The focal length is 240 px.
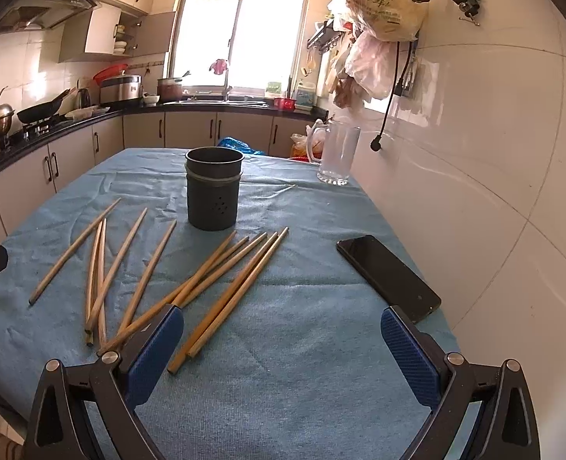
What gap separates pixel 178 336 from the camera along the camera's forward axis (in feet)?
0.327

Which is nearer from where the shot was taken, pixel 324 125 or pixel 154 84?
pixel 324 125

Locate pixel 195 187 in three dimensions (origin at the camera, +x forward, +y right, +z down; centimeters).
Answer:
(29.3, -11.4, -5.6)

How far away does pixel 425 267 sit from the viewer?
47.6 cm

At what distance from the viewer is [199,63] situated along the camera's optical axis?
1.664 m

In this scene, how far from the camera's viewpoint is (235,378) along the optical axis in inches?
6.36

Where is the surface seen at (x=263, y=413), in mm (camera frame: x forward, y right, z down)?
(139, -14, 136)

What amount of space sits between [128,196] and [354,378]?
0.442 m

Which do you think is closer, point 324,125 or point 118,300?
point 118,300

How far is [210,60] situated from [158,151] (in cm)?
168.5

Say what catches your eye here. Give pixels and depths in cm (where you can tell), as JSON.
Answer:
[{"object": "clear glass pitcher", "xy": [337, 152]}, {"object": "tiled wall", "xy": [481, 163], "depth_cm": 32.2}, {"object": "blue cloth", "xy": [298, 377], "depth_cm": 17.1}, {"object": "black phone", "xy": [388, 276], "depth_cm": 29.0}]

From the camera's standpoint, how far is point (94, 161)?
3.580ft

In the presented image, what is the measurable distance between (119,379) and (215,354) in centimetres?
13.5

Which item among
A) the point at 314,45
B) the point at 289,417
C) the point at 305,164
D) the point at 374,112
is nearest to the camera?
the point at 289,417

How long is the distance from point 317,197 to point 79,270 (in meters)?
0.434

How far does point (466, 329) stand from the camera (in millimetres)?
317

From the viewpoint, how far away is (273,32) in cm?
155.3

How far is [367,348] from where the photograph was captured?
0.202 m
